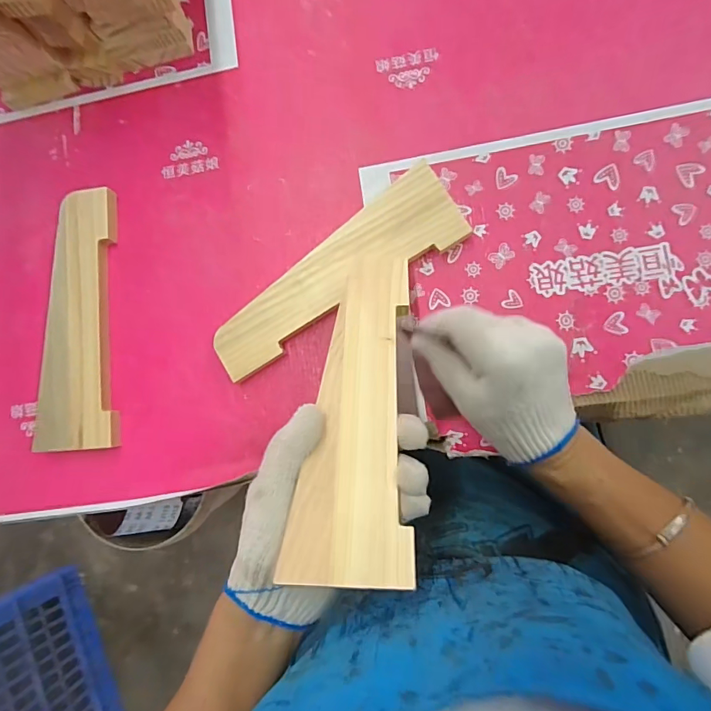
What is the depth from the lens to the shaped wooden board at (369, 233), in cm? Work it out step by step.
Edges: (217, 356), (449, 194)
True size across the line of sight ~ 25.0 cm
Size in pixels = sqrt((449 - 217)**2 + (356 - 194)**2) = 283 px
Focal length ~ 440 px
Distance from the camera = focal length * true size / size in pixels = 440 * 25.0 / 283 = 38.9 cm
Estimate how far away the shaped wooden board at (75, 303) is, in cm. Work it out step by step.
Edges: (75, 191), (75, 452)
True size across the line of sight ~ 24.9 cm
Size in pixels = 452 - 191 = 261 px
Distance from the camera = focal length * true size / size in pixels = 440 * 24.9 / 261 = 42.0 cm
